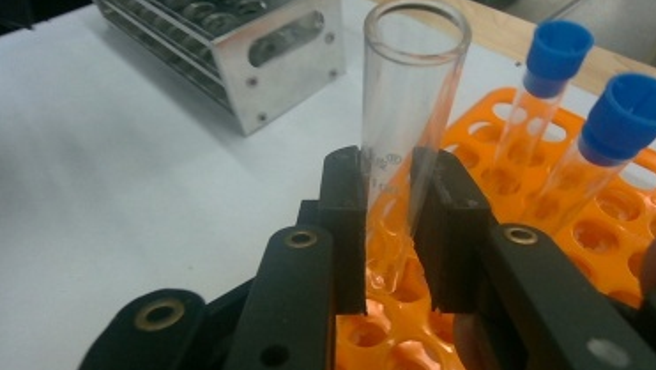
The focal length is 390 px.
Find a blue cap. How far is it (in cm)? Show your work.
Position in the image: (637, 107)
Endpoints: (602, 94), (647, 144)
Span in the image = √((647 − 602)² + (144 − 94)²) = 67 px
Actual span ≈ 1.6 cm
Distance from the camera = focal length × actual span ÷ span in the image = 390 × 1.6 ÷ 67 = 9.3 cm
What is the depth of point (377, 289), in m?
0.143
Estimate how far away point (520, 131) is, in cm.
14.6
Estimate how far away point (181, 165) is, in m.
0.259
